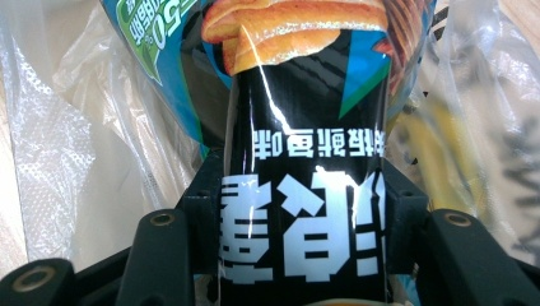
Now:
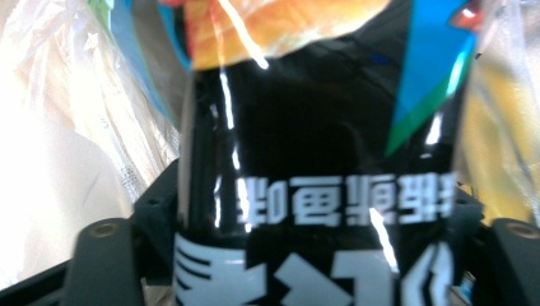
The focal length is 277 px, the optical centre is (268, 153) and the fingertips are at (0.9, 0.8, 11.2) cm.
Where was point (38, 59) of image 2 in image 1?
[81, 86]
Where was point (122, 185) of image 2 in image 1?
[145, 186]
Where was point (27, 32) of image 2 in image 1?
[78, 64]
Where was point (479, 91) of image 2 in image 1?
[428, 121]
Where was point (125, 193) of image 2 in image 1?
[148, 193]
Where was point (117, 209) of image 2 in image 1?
[139, 206]
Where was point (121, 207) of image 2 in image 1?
[143, 204]
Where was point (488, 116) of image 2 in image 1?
[436, 141]
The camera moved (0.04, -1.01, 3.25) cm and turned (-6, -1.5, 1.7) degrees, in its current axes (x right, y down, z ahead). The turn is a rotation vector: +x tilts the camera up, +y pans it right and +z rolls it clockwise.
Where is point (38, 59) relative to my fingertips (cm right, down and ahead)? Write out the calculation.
Same point in image 1: (81, 86)
Lens distortion: small
With the camera's turn undone = (81, 86) rotated by (6, 1.5, -1.7) degrees = (84, 61)
Shift in x = 84 - 38 = 46 px
Pixels from centre = 84 - 268 = -184 px
Depth = (focal length × move right - pixels from centre × move ahead) / shift = (277 × 0.04 - (-184) × 3.25) / 46 = (11.08 - (-598)) / 46 = 609.08 / 46 = 13.2 cm
Right of the camera = (x - centre x) × depth / focal length = (38 - 268) × 13.2 / 277 = -11.0 cm
Down from the camera = (y - centre y) × depth / focal length = (59 - 153) × 13.2 / 277 = -4.5 cm
From the fingertips = (right, down, depth) - fingertips = (-11.0, -4.5, 13.2) - (0.9, 0.8, 11.2) = (-11.9, -5.3, 2.0) cm
Between the fingers? no
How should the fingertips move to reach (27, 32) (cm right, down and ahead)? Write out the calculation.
Same point in image 1: (78, 64)
Lens distortion: small
With the camera's turn undone = (78, 64) rotated by (6, 1.5, -1.7) degrees = (78, 39)
Shift in x = 78 - 27 = 51 px
Pixels from centre = 78 - 268 = -190 px
Depth = (focal length × move right - pixels from centre × move ahead) / shift = (277 × 0.04 - (-190) × 3.25) / 51 = (11.08 - (-617.5)) / 51 = 628.58 / 51 = 12.3 cm
Right of the camera = (x - centre x) × depth / focal length = (27 - 268) × 12.3 / 277 = -10.7 cm
Down from the camera = (y - centre y) × depth / focal length = (32 - 153) × 12.3 / 277 = -5.4 cm
From the fingertips = (right, down, depth) - fingertips = (-10.7, -5.4, 12.3) - (0.9, 0.8, 11.2) = (-11.6, -6.2, 1.1) cm
Between the fingers? no
